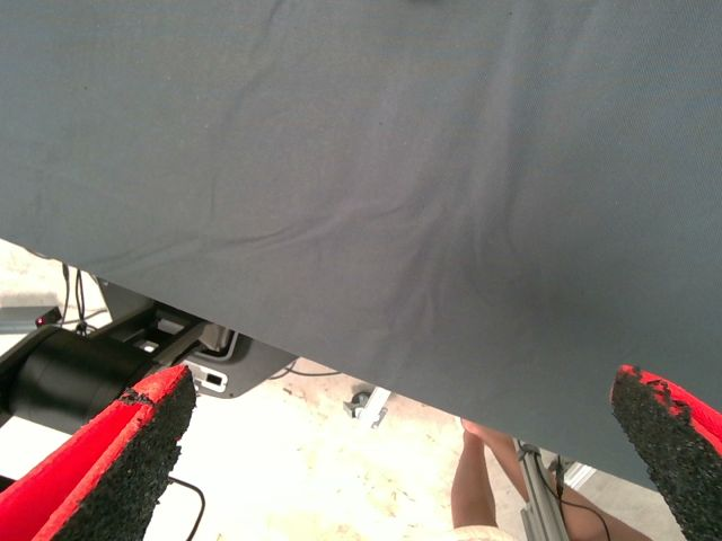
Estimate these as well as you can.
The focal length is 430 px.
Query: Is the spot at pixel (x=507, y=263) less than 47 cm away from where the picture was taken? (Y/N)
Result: Y
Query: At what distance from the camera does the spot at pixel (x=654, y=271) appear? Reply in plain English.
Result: The z-distance from the camera to the spot at pixel (x=654, y=271) is 27.6 cm.
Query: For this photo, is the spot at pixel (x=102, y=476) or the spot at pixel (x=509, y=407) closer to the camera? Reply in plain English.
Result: In the depth comparison of the spot at pixel (x=102, y=476) and the spot at pixel (x=509, y=407), the closer one is the spot at pixel (x=102, y=476).
